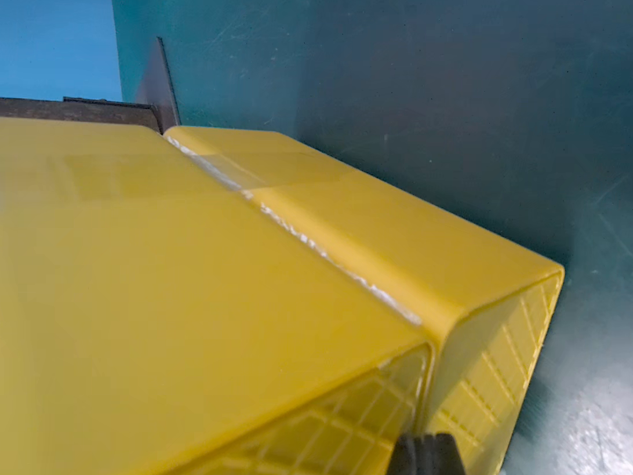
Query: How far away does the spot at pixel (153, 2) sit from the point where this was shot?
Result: Roughly 18.6 inches
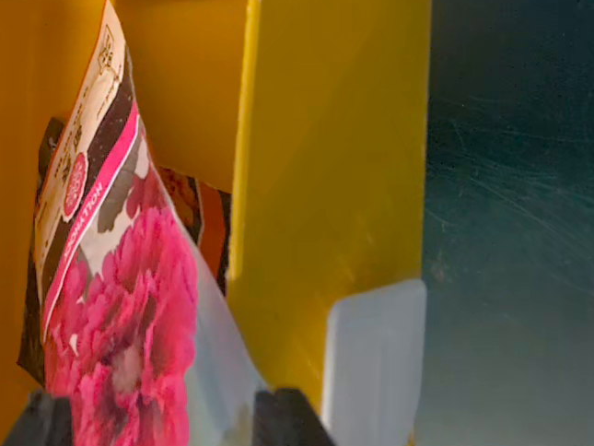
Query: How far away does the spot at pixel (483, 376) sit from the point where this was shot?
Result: Roughly 12.9 inches
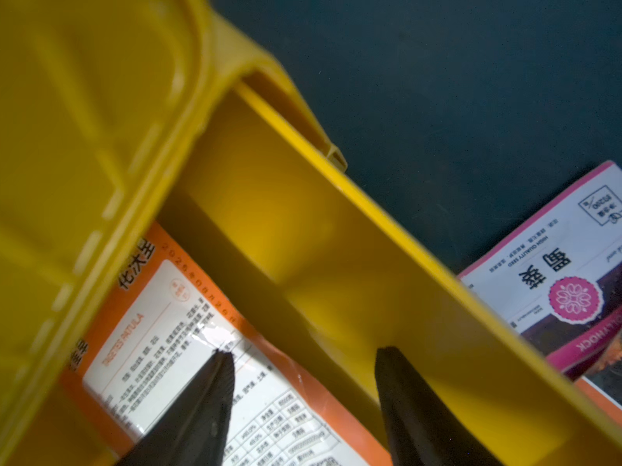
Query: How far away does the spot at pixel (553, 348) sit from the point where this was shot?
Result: Roughly 6.2 inches
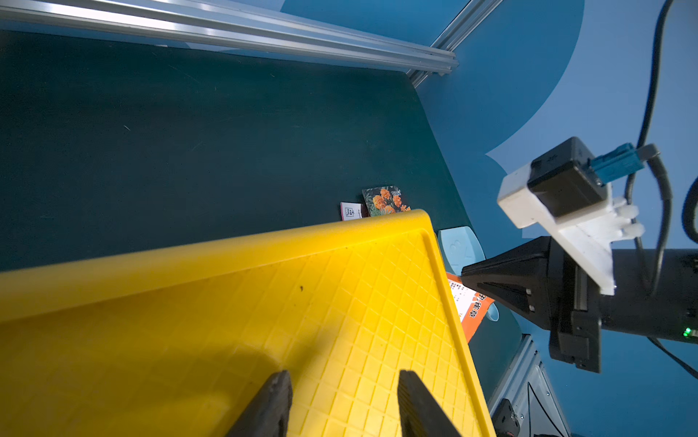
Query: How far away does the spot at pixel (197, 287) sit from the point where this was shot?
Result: Roughly 3.6 inches
